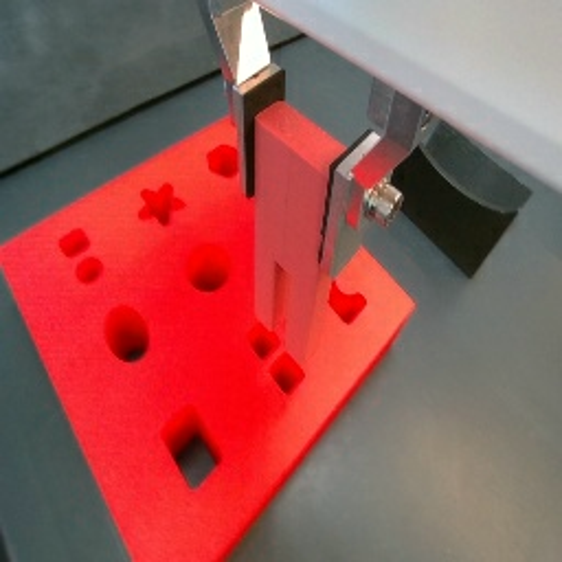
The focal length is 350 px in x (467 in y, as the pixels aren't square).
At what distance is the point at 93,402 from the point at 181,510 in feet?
0.244

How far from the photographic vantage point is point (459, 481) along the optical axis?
263 millimetres

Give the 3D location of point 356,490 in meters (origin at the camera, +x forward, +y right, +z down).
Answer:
(0.252, 0.061, 0.115)

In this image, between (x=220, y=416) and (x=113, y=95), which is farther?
(x=113, y=95)

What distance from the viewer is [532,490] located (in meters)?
0.266

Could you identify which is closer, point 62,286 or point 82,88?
point 62,286

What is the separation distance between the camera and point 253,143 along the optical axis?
13.5cm

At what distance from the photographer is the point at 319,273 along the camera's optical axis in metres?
0.140

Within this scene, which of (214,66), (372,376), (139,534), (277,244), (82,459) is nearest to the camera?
(277,244)

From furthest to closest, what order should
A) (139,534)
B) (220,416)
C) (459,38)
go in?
(220,416)
(139,534)
(459,38)

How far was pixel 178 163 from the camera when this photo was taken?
1.021 ft

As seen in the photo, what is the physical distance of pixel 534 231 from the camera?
39.9cm

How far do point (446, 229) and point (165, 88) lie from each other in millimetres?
350

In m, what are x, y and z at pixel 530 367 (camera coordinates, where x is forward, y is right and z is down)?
(0.315, 0.237, 0.059)

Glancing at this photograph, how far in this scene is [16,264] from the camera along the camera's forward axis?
9.74 inches

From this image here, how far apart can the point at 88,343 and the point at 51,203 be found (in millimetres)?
174

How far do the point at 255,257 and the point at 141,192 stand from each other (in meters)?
0.167

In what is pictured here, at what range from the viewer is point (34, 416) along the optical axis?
25.1 centimetres

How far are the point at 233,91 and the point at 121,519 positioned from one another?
17.4 cm

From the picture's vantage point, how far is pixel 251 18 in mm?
118

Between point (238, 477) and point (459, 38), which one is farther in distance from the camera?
point (238, 477)

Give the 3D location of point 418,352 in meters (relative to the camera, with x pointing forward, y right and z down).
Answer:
(0.309, 0.130, 0.047)

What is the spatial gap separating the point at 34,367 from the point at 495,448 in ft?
1.219
